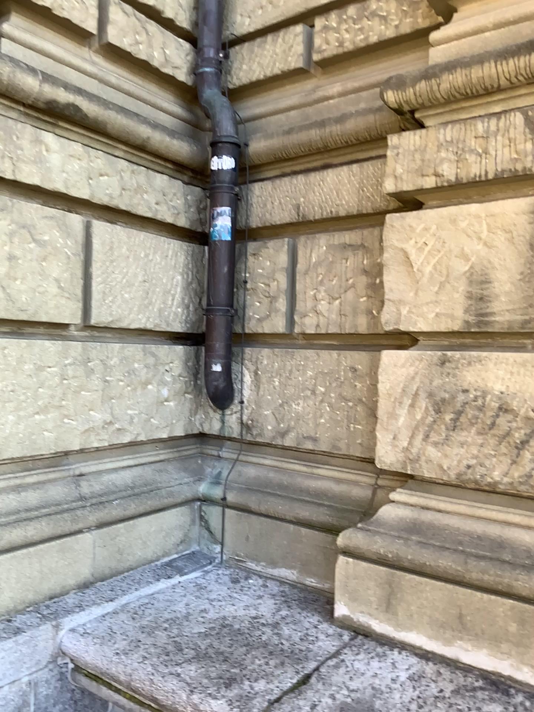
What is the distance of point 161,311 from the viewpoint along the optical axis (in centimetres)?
275

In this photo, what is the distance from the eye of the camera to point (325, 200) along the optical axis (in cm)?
259

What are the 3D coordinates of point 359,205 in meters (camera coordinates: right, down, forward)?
(0.39, -0.60, 2.50)

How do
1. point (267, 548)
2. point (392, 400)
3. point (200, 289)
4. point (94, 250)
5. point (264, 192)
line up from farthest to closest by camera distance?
point (200, 289) → point (264, 192) → point (267, 548) → point (94, 250) → point (392, 400)

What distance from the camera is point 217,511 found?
2801mm

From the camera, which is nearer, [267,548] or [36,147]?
[36,147]

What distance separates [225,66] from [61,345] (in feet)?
5.70

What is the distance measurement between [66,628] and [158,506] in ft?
2.13

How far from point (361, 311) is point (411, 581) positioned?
3.44 feet

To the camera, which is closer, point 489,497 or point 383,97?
point 489,497

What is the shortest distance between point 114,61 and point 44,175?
81 centimetres

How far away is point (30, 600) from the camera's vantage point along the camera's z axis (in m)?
2.12

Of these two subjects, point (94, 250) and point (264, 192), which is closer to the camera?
point (94, 250)

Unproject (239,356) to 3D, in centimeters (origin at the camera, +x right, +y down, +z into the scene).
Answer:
(-13, 4, 284)

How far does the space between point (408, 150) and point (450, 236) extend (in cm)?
36

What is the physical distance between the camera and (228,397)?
288 centimetres

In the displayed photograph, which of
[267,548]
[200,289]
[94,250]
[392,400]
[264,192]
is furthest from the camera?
[200,289]

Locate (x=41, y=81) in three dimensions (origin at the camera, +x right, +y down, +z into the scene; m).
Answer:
(-0.87, -1.03, 2.27)

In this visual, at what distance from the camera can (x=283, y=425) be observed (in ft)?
8.82

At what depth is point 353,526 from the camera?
233 centimetres

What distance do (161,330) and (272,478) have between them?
2.81ft

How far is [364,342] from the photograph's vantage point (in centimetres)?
246

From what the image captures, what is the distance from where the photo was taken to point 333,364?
2543 mm
